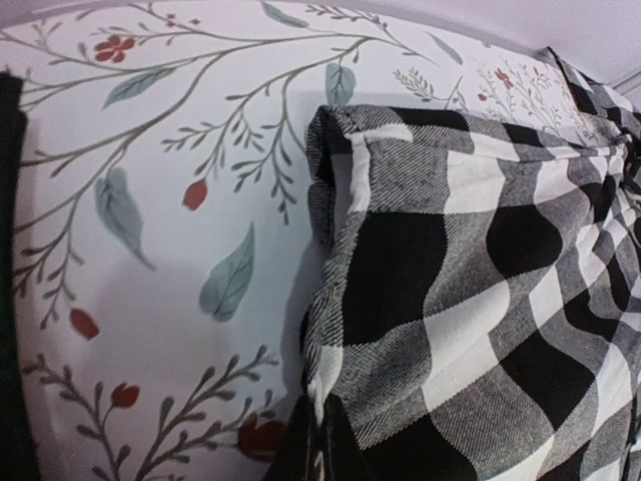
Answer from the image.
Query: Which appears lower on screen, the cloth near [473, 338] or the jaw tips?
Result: The jaw tips
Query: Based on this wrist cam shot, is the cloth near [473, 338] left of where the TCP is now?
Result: No
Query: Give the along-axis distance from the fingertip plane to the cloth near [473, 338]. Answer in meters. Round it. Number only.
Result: 0.03
